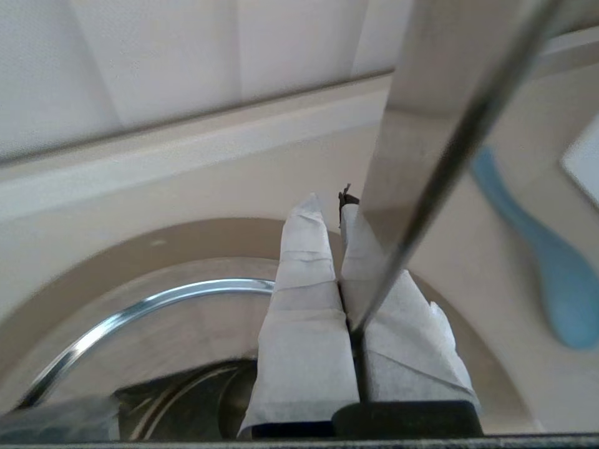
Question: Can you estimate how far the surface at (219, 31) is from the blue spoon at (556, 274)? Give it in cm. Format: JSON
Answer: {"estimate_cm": 25.0}

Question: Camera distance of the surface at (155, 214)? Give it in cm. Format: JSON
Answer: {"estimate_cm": 24.4}

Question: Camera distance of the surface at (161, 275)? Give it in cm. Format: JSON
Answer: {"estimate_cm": 22.3}

